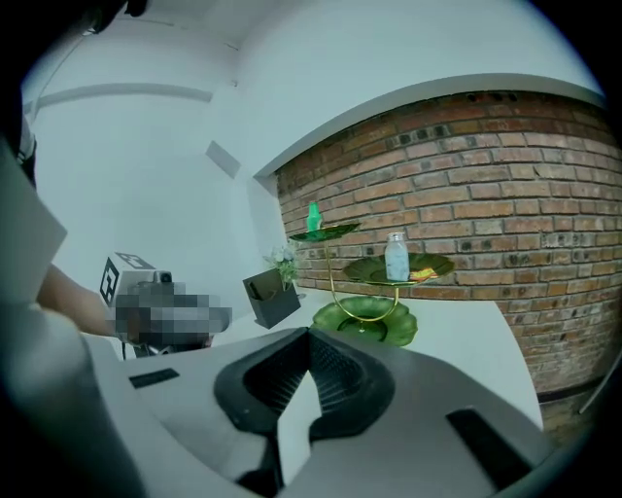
Prompt: Roughly how far is the green bottle at <313, 216> from the pale bottle at <396, 257> in the actual scene? No need to be exact. Tell me briefly.
Response: ~8 in

Prompt: From the camera, how far is the surface at <278, 149>? No need to be exact. Tell me briefly.
Response: About 24 in.

Prompt: For this image, determine the depth of the pale bottle at <396, 257>. No need to be exact. Tell me briefly.
Response: Roughly 9 in.

Prompt: Estimate the distance from the camera to the green bottle at <313, 216>. No need to be exact. Tell me briefly.
Response: Approximately 13 in.

Prompt: Is the surface at <328, 287> in excess of 40 in from the lens? Answer yes or no.
Response: No

Prompt: Guess how far the surface at <317, 360> is from the lens. No need to be exact. Tell me briefly.
Response: Somewhere near 4 in.

Prompt: Ranking the surface at <290, 192> and the surface at <373, 322> by distance from the camera, which comes out farther? Tell me briefly.
Response: The more distant is the surface at <290, 192>.

Prompt: camera to the surface at <395, 157> longer than camera to the surface at <227, 283>? Answer yes or no.
Response: No

